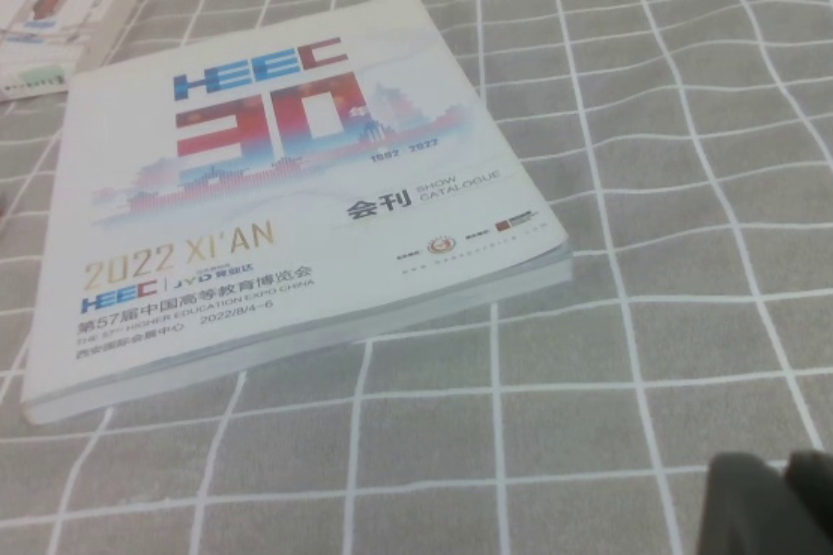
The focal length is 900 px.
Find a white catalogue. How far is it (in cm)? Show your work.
Position in the image: (260, 182)
Edges: (44, 257), (501, 130)
Size in pixels = √((501 − 44)² + (257 − 130)²) = 474 px
True size ≈ 20.1 cm
Distance from the camera = focal length × true size / size in pixels = 900 × 20.1 / 474 = 38.2 cm
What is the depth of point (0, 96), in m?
0.53
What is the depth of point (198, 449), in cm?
30.5
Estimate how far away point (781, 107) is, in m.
0.39
